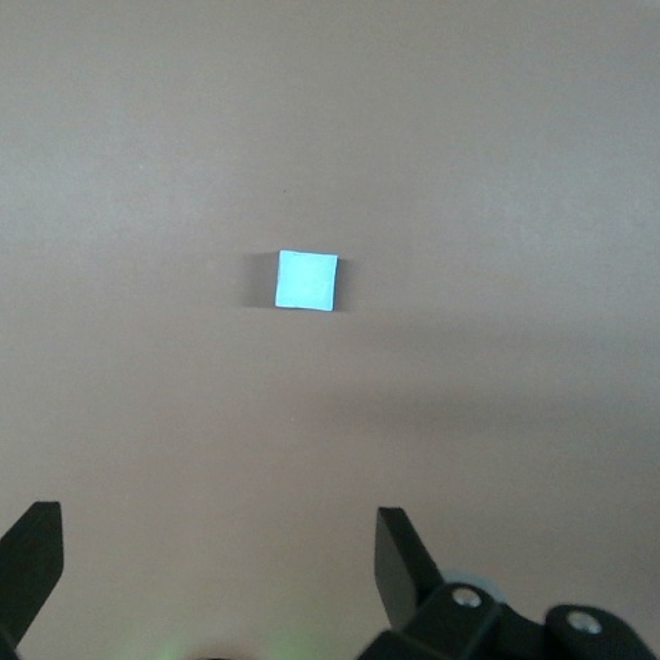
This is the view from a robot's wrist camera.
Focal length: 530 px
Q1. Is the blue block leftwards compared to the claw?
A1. no

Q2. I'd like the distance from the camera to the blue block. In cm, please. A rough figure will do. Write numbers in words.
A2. fifty-seven centimetres

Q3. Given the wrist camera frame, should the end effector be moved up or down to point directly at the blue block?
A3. up

